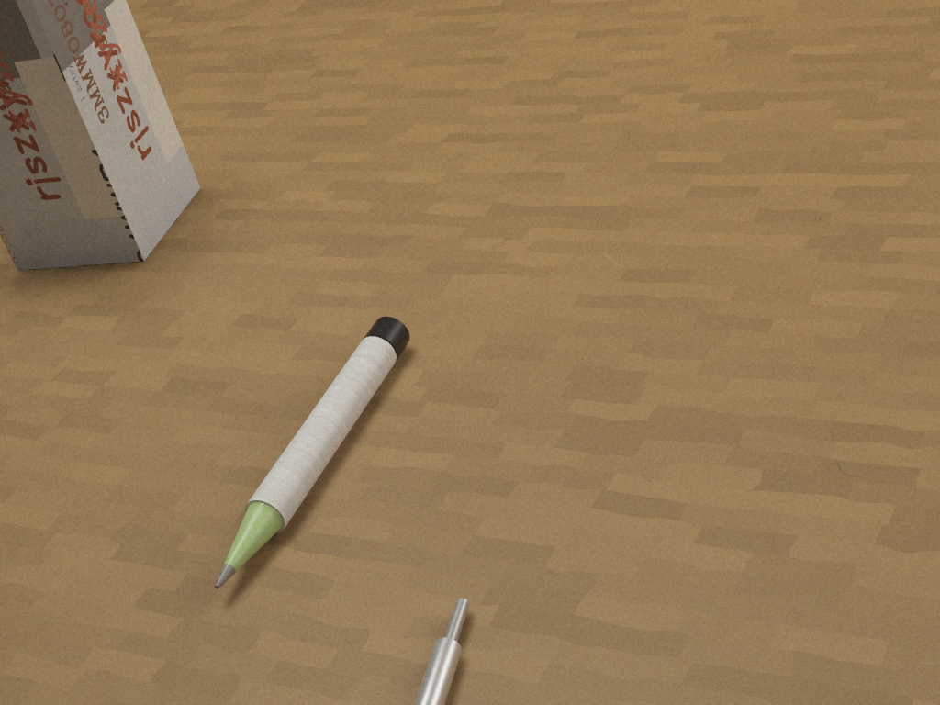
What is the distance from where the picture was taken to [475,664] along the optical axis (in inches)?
16.73

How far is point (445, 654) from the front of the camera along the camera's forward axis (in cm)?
42.0

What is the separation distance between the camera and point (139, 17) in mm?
956

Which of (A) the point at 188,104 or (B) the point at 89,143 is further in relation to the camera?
(A) the point at 188,104

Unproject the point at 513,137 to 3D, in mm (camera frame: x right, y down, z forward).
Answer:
(20, -97, 688)

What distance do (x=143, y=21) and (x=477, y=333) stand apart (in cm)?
48.0

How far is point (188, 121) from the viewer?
0.80 meters

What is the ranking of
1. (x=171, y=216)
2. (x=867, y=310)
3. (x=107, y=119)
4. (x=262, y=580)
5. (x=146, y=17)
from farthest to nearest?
(x=146, y=17), (x=171, y=216), (x=107, y=119), (x=867, y=310), (x=262, y=580)

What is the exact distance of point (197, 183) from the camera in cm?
72.3

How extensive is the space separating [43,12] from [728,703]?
39.9 centimetres

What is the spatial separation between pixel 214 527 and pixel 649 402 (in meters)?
0.15

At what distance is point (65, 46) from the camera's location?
2.064ft

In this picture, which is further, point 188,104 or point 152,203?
point 188,104

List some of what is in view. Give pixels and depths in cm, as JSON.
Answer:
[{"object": "plug", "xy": [443, 660], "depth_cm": 41.9}]

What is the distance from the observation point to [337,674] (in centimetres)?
43.5

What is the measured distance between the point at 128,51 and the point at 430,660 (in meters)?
0.36

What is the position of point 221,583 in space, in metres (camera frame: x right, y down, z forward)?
(-0.077, 0.071, 0.469)

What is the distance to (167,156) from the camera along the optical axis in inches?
27.51
